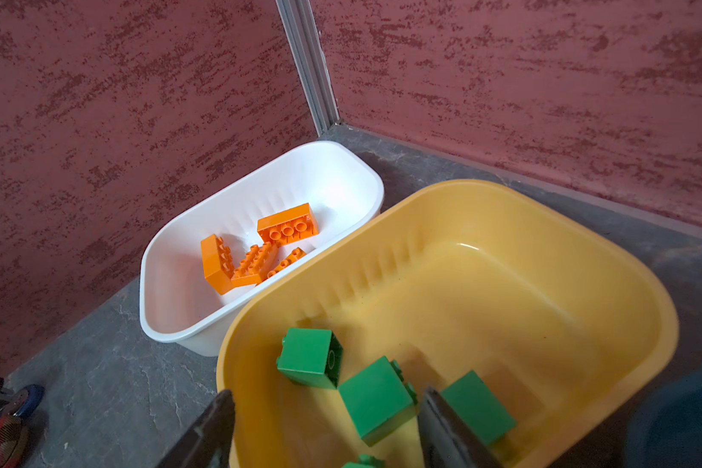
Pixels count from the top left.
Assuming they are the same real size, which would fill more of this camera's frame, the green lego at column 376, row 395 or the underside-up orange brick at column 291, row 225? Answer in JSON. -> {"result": "the green lego"}
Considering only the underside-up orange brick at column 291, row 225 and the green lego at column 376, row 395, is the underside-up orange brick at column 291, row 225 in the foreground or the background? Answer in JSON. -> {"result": "the background"}
